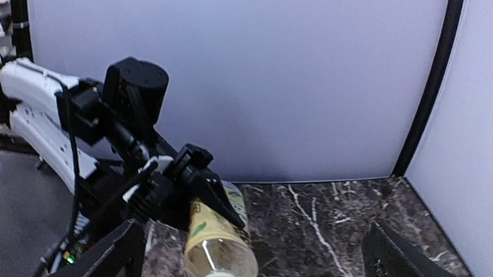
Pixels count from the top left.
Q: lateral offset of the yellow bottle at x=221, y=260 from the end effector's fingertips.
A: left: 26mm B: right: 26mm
A: left: 26mm

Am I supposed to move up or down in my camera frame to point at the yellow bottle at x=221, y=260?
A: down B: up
A: down

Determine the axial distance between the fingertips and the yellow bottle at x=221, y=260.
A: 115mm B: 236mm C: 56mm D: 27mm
C: 56mm

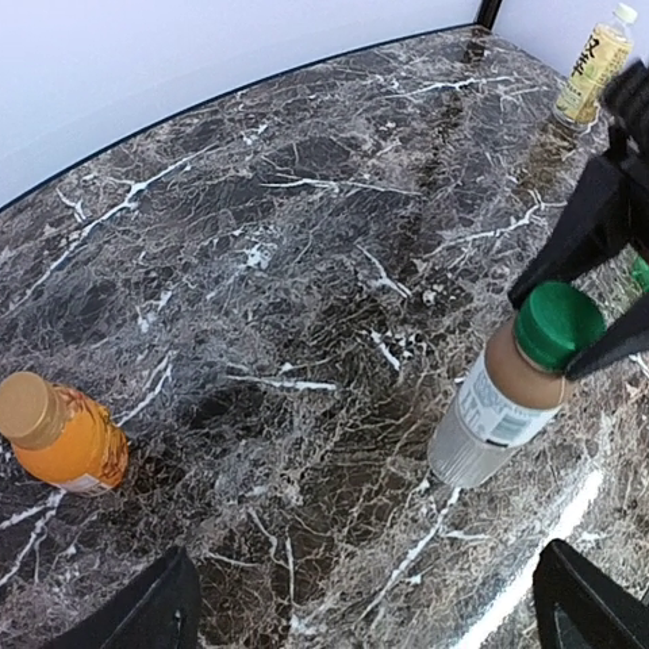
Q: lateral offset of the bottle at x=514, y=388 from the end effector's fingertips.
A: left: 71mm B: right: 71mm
B: right: 71mm

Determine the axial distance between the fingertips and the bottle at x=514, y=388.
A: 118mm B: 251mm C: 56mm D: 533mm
A: 118mm

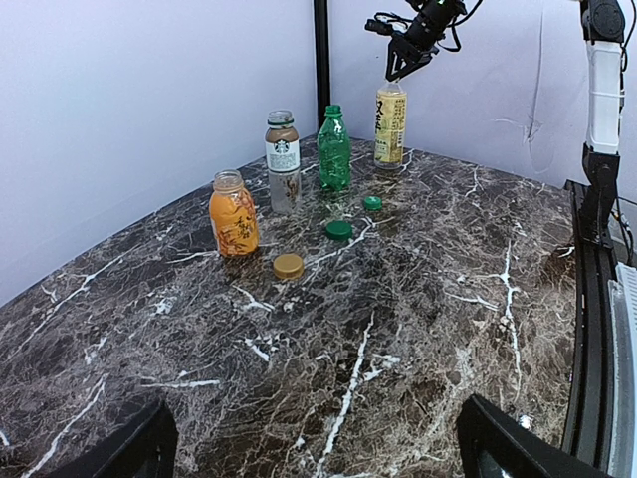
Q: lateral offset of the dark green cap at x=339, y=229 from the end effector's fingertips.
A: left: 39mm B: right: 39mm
B: right: 39mm

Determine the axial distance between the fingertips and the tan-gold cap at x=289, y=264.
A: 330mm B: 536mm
A: 330mm

